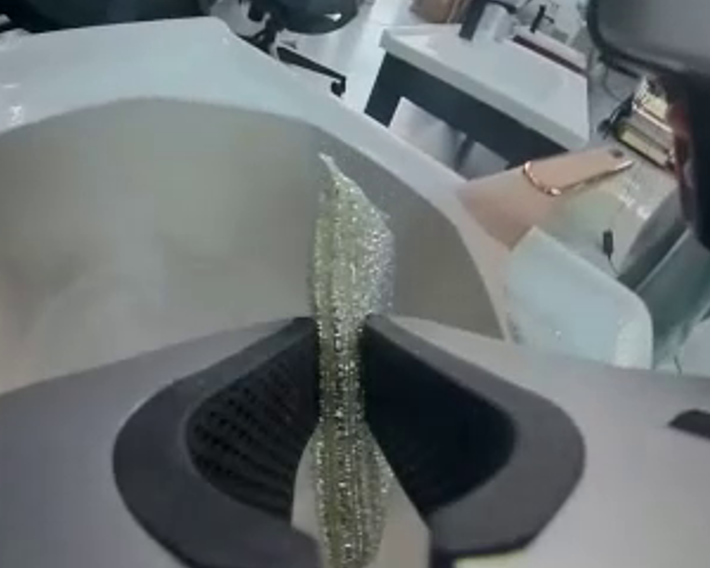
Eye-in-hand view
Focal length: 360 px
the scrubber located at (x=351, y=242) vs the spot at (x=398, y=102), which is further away the spot at (x=398, y=102)
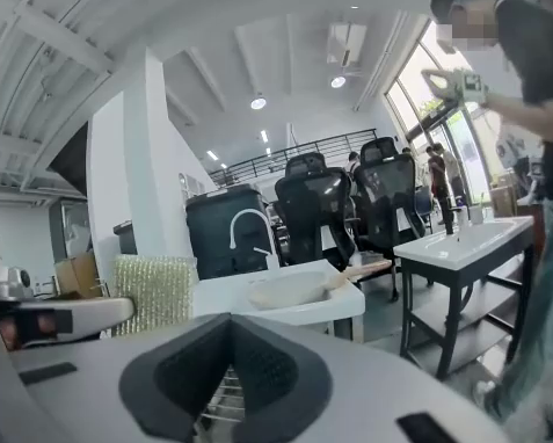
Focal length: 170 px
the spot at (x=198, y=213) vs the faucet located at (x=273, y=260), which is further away the spot at (x=198, y=213)
